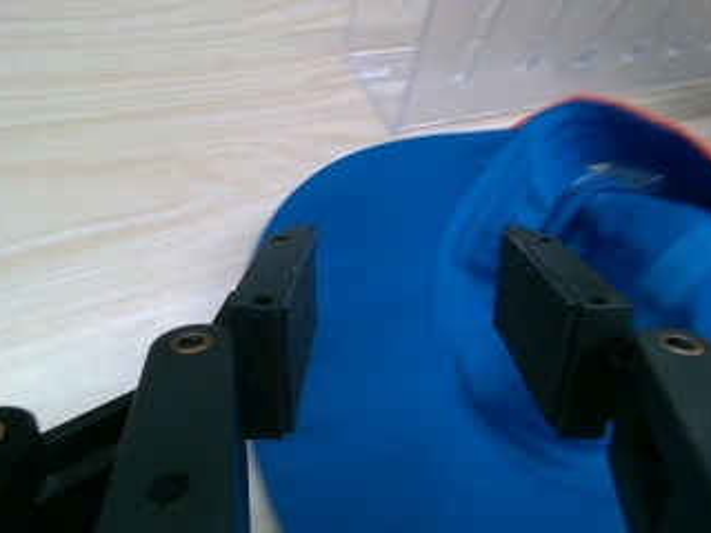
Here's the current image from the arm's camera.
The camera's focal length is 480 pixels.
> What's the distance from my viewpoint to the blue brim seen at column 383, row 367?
Roughly 162 mm.
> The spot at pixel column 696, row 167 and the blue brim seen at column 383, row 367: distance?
It comes to 155 mm.
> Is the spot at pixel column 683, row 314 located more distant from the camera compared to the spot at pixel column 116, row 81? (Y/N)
N.
